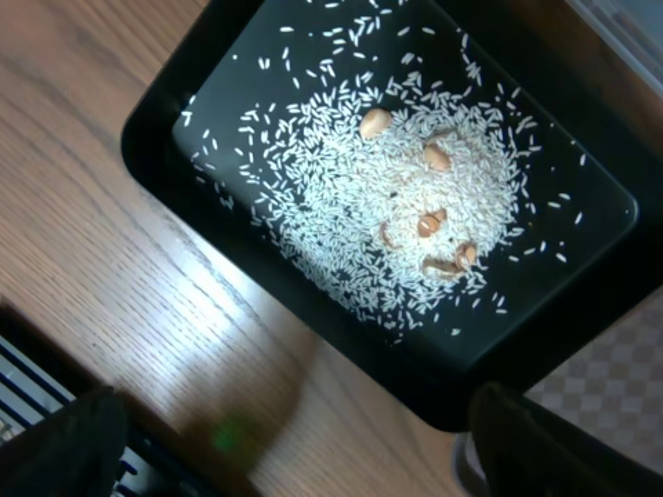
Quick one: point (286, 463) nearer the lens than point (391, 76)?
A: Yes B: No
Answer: B
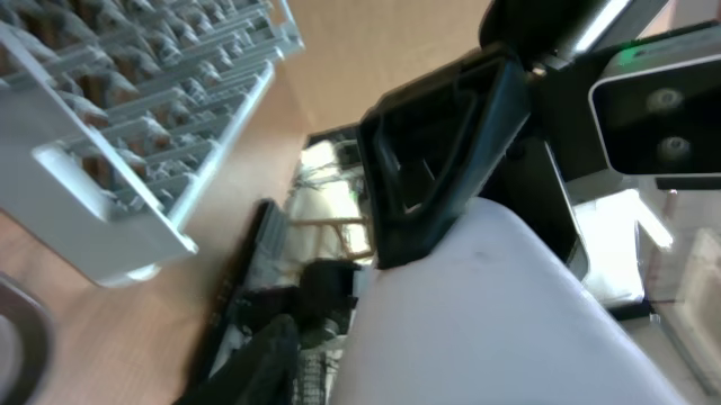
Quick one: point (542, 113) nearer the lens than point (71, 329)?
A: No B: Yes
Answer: B
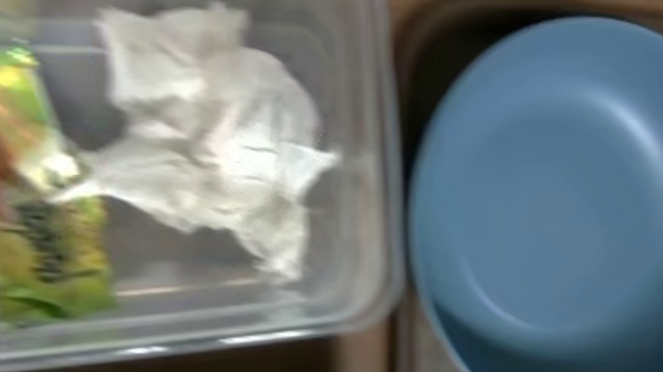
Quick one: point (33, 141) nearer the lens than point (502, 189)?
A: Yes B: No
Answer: A
